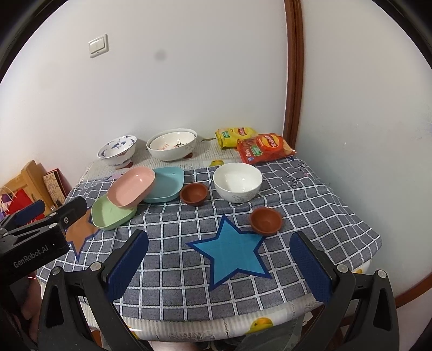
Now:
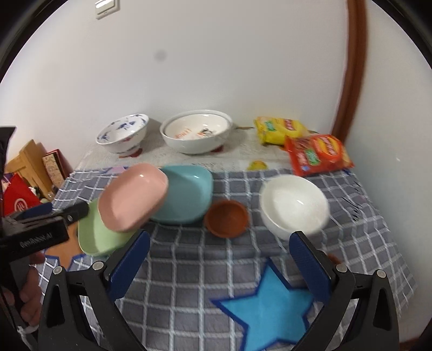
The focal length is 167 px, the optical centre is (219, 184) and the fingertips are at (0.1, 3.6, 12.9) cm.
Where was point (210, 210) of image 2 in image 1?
[182, 189]
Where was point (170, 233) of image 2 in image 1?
[158, 208]
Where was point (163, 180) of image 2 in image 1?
[152, 175]
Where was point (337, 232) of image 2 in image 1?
[276, 196]
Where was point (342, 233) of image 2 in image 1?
[280, 196]
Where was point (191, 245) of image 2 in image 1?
[172, 212]
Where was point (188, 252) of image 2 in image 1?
[170, 215]
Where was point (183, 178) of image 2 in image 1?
[164, 175]
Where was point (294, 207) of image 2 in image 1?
[239, 183]
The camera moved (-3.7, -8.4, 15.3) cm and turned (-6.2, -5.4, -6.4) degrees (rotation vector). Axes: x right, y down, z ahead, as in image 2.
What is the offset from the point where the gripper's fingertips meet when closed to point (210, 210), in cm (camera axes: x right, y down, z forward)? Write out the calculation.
Same point in image 1: (182, 189)
Lens distortion: small
With the camera's turn undone = (182, 189) rotated by (6.2, 5.4, 6.4) degrees = (199, 168)
Shift in y = 168 − 210 = -42 px
Pixels from centre = 168 − 184 = -16 px
Depth = (focal length × move down − pixels from centre × move ahead) ÷ shift = (167 × (-8.4) − (-16) × 15.3) ÷ (-42) = (-1402.8 − (-244.8)) ÷ (-42) = -1158 ÷ (-42) = 27.6 cm
Right of the camera = (x − centre x) × depth ÷ focal length = (210 − 219) × 27.6 ÷ 167 = -1.5 cm
Down from the camera = (y − centre y) × depth ÷ focal length = (210 − 184) × 27.6 ÷ 167 = 4.3 cm
From the fingertips = (right, down, depth) − fingertips = (-1.5, 4.3, 27.6) − (0.1, 3.6, 12.9) = (-1.6, 0.7, 14.7) cm
Would the fingertips close on that exact spot? no
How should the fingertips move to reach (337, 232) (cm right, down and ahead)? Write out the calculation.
Same point in image 1: (276, 196)
Lens distortion: too large to triangulate
Depth by eye ≈ 24.3 cm
Right of the camera ≈ 22.0 cm
Down from the camera ≈ 9.0 cm
From the fingertips = (right, down, depth) − fingertips = (22.0, 9.0, 24.3) − (0.1, 3.6, 12.9) = (21.9, 5.4, 11.4) cm
Would the fingertips close on that exact spot? no
